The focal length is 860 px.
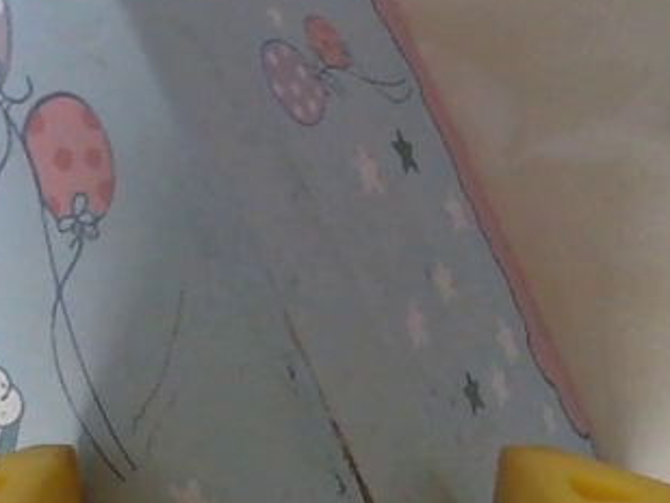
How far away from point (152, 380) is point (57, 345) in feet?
0.040

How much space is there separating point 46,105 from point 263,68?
0.025 meters

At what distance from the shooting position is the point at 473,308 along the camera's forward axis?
4.77 inches

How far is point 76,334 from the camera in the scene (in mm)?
89

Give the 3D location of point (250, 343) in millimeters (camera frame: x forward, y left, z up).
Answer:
(81, 8, -9)

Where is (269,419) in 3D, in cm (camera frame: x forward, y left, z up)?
(8.2, 0.6, -1.6)

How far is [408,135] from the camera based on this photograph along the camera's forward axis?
0.412ft

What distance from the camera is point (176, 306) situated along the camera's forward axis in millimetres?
83

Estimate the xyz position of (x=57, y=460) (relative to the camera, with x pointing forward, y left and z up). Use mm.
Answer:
(87, 28, -21)

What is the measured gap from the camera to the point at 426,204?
12.1cm

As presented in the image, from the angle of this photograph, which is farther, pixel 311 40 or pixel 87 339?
pixel 311 40

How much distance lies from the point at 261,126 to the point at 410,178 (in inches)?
1.37

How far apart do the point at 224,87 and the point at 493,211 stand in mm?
69

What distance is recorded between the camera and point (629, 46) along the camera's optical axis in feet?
0.422

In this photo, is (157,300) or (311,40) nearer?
(157,300)

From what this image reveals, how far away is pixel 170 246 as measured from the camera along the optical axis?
0.082 metres

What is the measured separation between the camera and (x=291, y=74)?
0.333 ft

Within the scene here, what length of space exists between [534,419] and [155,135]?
7.3 centimetres

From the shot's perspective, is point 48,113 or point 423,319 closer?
point 48,113

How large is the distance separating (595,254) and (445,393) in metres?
0.049

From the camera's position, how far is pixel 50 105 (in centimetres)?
8.3
